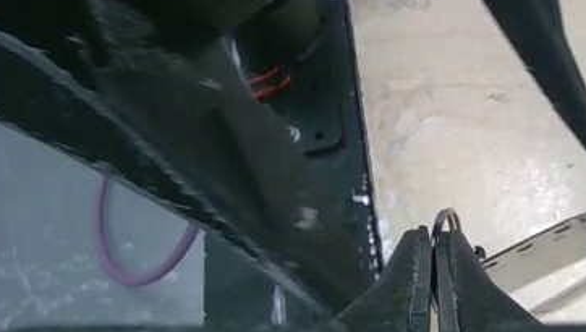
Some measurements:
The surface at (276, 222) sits 14.9 centimeters from the camera.
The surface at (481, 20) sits 48.4 centimeters from the camera.
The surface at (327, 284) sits 15.5 centimeters from the camera.
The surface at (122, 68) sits 13.8 centimeters from the camera.
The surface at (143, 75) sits 14.1 centimeters from the camera.
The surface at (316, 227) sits 16.1 centimeters from the camera.
